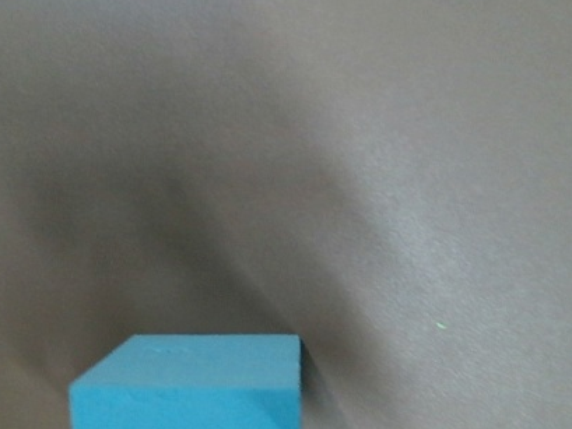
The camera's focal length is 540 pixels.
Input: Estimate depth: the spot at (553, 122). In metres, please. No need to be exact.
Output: 0.19m
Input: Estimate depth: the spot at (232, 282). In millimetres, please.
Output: 189mm
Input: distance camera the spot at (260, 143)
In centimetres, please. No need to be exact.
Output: 19cm
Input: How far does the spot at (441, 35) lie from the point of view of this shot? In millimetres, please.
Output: 185mm
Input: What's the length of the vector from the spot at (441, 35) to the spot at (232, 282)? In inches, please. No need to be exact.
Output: 4in
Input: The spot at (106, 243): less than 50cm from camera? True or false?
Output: true
